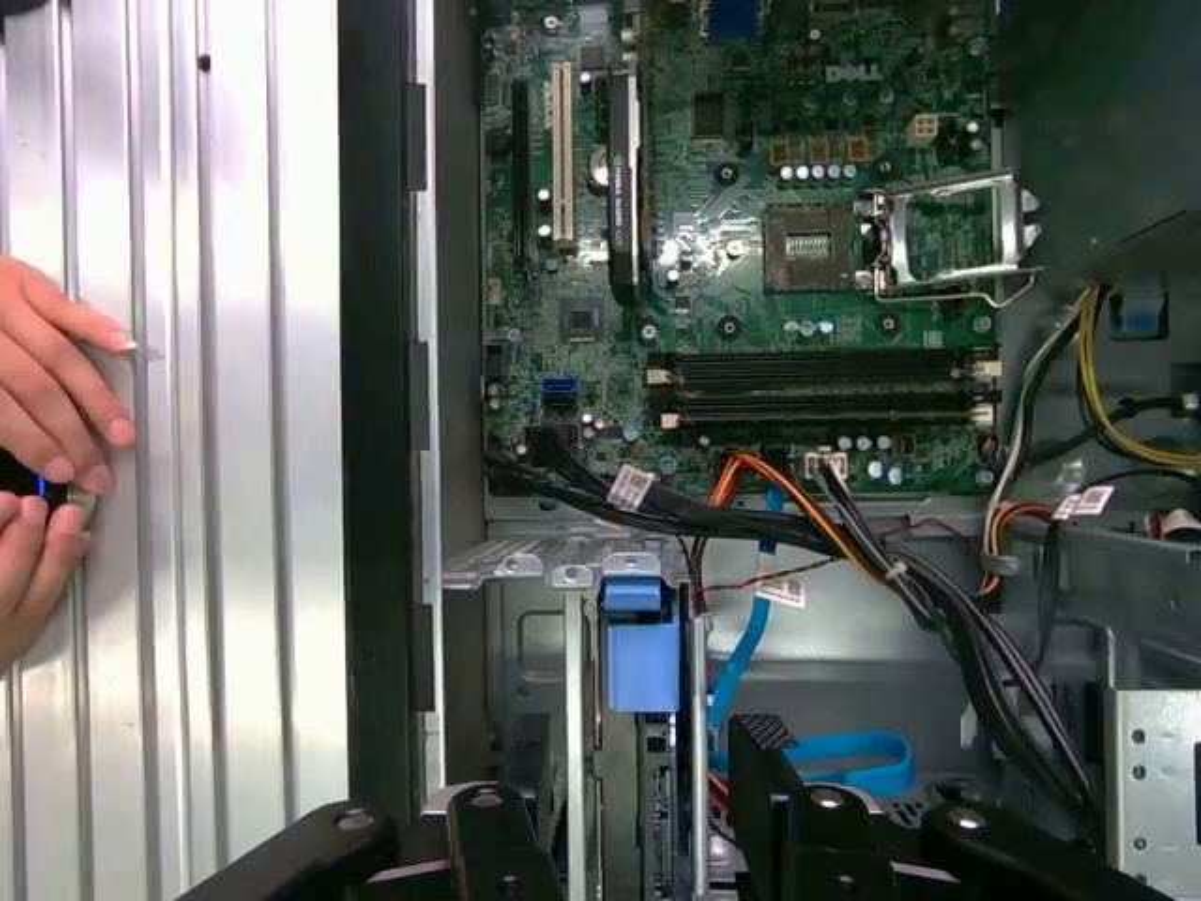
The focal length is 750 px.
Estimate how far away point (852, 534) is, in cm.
30.6
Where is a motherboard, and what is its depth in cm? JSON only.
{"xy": [744, 196], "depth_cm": 36.0}
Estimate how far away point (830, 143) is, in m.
0.357
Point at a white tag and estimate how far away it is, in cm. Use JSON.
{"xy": [631, 483], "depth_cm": 29.2}
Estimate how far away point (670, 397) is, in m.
0.352
